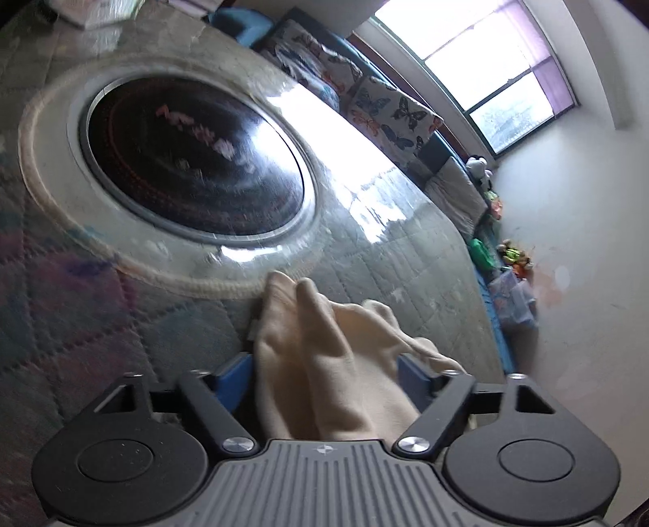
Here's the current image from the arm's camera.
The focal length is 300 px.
- depth at point (145, 199): 169 millimeters
- point (554, 258) distance from lens: 1919 millimeters
- viewer distance to point (165, 204): 180 millimeters
